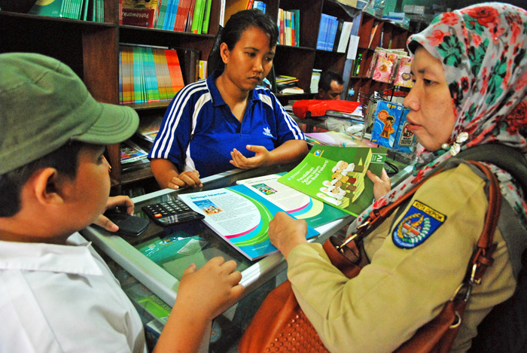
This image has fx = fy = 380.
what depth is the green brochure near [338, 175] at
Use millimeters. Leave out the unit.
1020
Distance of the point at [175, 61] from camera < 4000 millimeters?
yes
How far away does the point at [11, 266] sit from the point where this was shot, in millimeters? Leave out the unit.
482
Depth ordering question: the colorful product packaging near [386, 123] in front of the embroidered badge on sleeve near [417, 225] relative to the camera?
no
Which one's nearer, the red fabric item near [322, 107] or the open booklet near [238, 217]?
open booklet
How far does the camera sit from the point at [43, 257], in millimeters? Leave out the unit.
508
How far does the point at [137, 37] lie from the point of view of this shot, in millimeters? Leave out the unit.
1751
